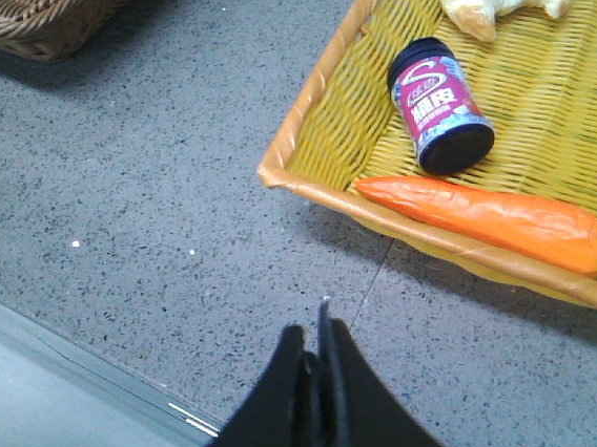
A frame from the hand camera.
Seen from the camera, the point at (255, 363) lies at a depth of 28.6 cm.
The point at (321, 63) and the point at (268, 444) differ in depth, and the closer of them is the point at (268, 444).
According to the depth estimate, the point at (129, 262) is 32.0 cm from the camera.
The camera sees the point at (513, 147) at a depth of 35.0 cm.
